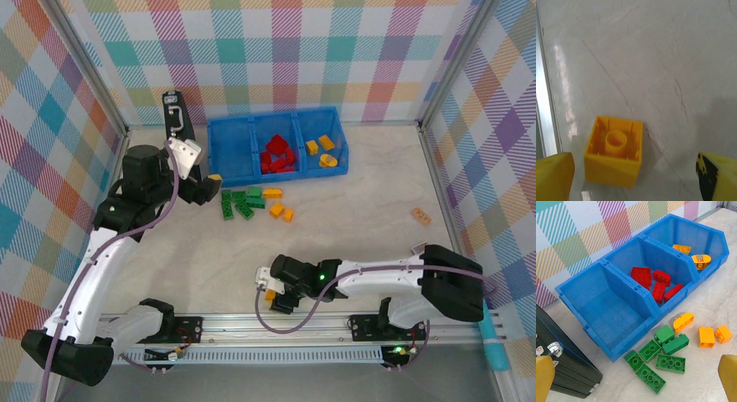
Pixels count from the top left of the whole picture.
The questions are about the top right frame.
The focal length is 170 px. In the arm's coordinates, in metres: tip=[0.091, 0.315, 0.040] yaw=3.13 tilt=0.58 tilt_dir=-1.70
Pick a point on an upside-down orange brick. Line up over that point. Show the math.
Upside-down orange brick: at (613, 157)
Spot straight below the gripper: (634, 159)
Error right in the picture ≈ -0.012 m
Error up in the picture ≈ 0.000 m
Picture right, in the arm's axes = (cos(yaw), sin(yaw)) = (cos(3.13), sin(3.13)) = (-1.000, 0.012)
Picture up, in the arm's axes = (-sin(yaw), cos(yaw)) = (-0.012, -1.000)
Move = error right × picture right + error up × picture up = -0.012 × (-1.000, 0.012) + 0.000 × (-0.012, -1.000) = (0.012, 0.000) m
Target = tip + move = (0.091, 0.315) + (0.012, 0.000) = (0.103, 0.315) m
Length of the move = √(0.012² + 0.000²) = 0.012 m
Already lined up (within 0.02 m)? 0.012 < 0.02, so yes
